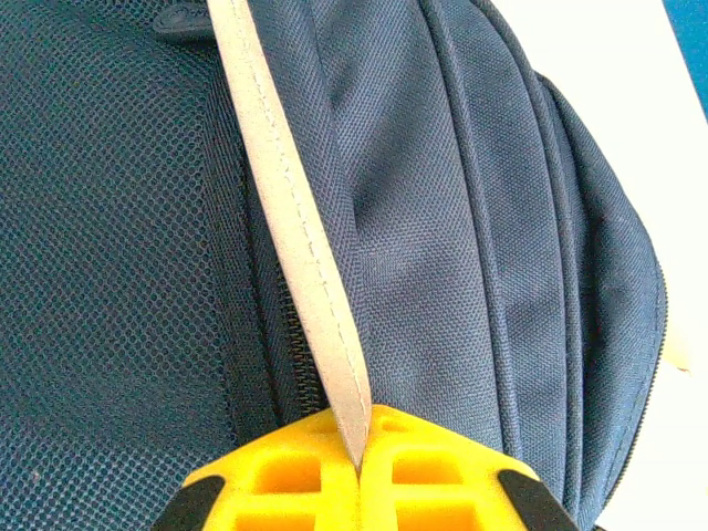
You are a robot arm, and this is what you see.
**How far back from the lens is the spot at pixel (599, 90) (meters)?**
approximately 0.585 m

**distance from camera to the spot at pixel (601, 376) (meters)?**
approximately 0.133 m

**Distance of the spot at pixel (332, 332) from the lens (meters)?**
approximately 0.073 m

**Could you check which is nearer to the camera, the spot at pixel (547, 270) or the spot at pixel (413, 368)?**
the spot at pixel (413, 368)

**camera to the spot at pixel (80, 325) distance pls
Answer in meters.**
approximately 0.094 m

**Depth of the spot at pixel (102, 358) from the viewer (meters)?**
approximately 0.093 m

